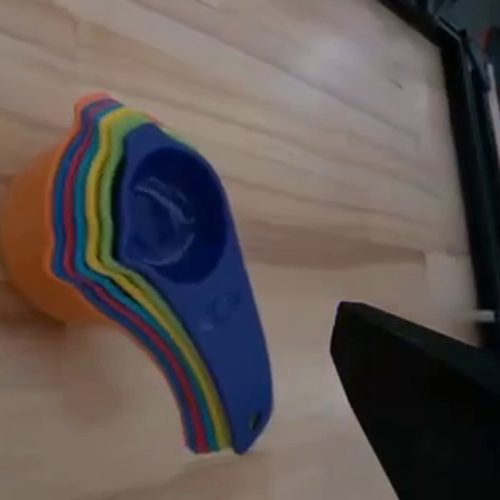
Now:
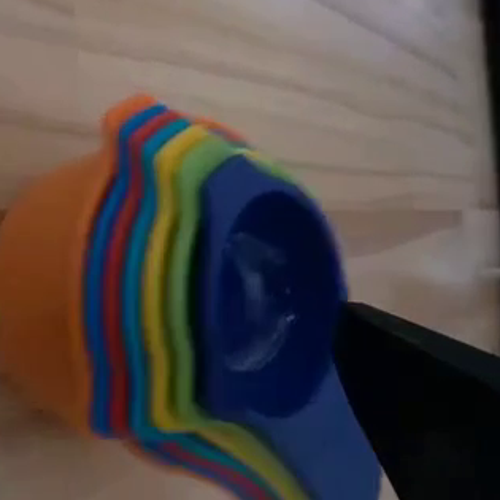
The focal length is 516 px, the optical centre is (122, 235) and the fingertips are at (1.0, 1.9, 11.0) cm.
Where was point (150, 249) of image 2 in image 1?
[91, 170]
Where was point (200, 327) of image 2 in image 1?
[118, 214]
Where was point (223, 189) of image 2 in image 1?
[137, 139]
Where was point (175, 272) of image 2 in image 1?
[104, 181]
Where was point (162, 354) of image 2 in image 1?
[94, 227]
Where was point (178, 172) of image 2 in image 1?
[111, 128]
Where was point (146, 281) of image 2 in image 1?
[87, 186]
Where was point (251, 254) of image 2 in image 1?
[169, 193]
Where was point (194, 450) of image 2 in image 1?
[114, 293]
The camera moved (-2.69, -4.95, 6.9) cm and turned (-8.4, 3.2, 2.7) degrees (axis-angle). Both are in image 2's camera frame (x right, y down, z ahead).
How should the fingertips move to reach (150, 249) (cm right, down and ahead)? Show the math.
Same point in image 1: (91, 170)
Lens distortion: small
Corrected for the turn = (91, 170) rotated by (8.4, -3.2, -2.7) degrees = (56, 93)
Shift in y = 93 - 249 = -156 px
Pixels from centre = 93 - 235 = -142 px
Depth = (focal length · move down - pixels from centre · move ahead) / shift = (516 · (-4.95) - (-142) · 6.9) / (-156) = (-2554.2 - (-979.8)) / (-156) = -1574.4 / (-156) = 10.1 cm
Right of the camera = (x - centre x) · depth / focal length = (150 - 122) · 10.1 / 516 = 0.5 cm
Down from the camera = (y - centre y) · depth / focal length = (249 - 235) · 10.1 / 516 = 0.3 cm
Offset = (right, down, depth) - fingertips = (0.5, 0.3, 10.1) - (1.0, 1.9, 11.0) = (-0.5, -1.6, -0.9) cm
Would the fingertips close on that exact spot? no
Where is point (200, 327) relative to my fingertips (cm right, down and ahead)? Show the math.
Same point in image 1: (118, 214)
Lens distortion: small
Corrected for the turn = (118, 214) rotated by (8.4, -3.2, -2.7) degrees = (86, 138)
Shift in y = 138 - 327 = -189 px
Pixels from centre = 138 - 235 = -97 px
Depth = (focal length · move down - pixels from centre · move ahead) / shift = (516 · (-4.95) - (-97) · 6.9) / (-189) = (-2554.2 - (-669.3)) / (-189) = -1884.9 / (-189) = 10.0 cm
Right of the camera = (x - centre x) · depth / focal length = (200 - 122) · 10.0 / 516 = 1.5 cm
Down from the camera = (y - centre y) · depth / focal length = (327 - 235) · 10.0 / 516 = 1.8 cm
Offset = (right, down, depth) - fingertips = (1.5, 1.8, 10.0) - (1.0, 1.9, 11.0) = (0.5, -0.1, -1.0) cm
Would the fingertips close on that exact spot? yes
